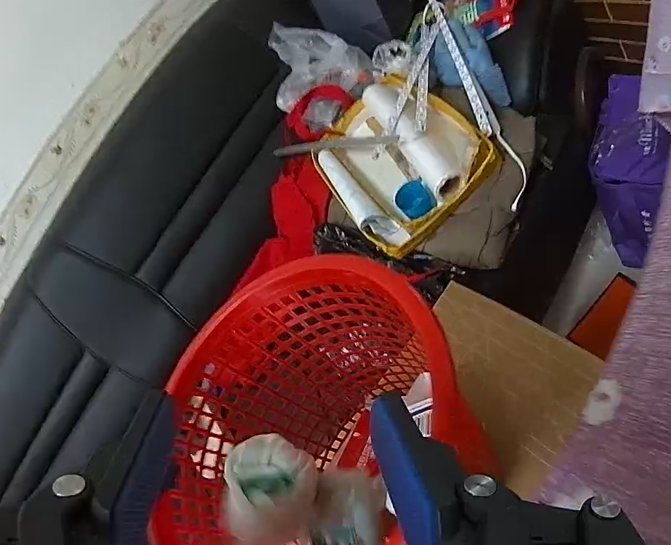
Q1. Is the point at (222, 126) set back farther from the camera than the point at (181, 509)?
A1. Yes.

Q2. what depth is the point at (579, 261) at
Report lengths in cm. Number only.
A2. 91.1

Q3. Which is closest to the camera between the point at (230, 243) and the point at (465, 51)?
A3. point at (465, 51)

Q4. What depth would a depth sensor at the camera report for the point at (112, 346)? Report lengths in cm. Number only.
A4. 89.8

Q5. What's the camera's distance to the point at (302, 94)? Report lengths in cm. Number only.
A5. 87.0

